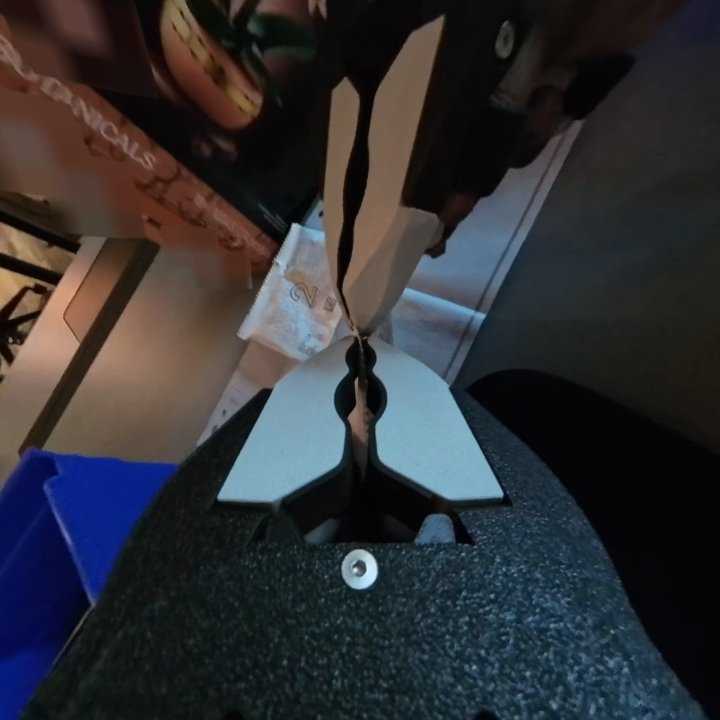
Is the separation between the white paper packet at pixel 288,315 and the camera under 0.1 meters? Return a boolean.
Answer:
False
In this image, which is closer: the blue bin at pixel 42,518 or the pale tabletop at pixel 155,370?
Answer:
The blue bin
Does the spot at 155,517 appear deeper in the image than the spot at 710,60? Return a boolean.
Answer:
False
I need the actual distance from the blue bin at pixel 42,518 to the pale tabletop at pixel 155,370, not the on-screen one. No need to be exact.
Answer:
0.15 meters
Please tell me the depth of the spot at 465,315 as seen from the camera. No need to be exact.
Answer:
0.20 meters
Tell me how far into the scene the spot at 331,513 sits, measured from the camera. No need to be exact.
Answer:
0.07 meters
What is the distance between the camera and the spot at 39,645? No need to be exact.
Answer:
0.26 meters
